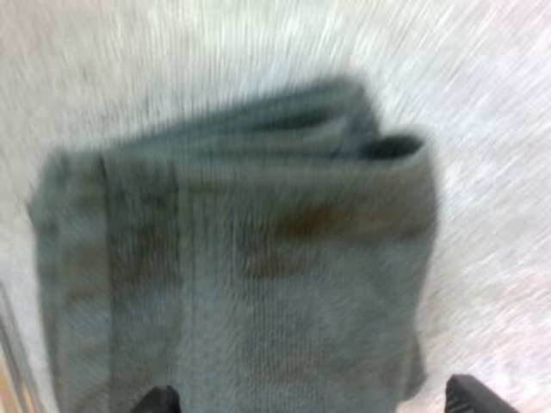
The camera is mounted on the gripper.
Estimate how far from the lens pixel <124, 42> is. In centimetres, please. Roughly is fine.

25 cm

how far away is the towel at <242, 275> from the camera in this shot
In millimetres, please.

231 mm

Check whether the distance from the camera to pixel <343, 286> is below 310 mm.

Yes

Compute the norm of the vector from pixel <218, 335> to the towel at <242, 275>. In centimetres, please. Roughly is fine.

3 cm

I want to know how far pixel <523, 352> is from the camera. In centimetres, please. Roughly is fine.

30 cm

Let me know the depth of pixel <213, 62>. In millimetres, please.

251 mm

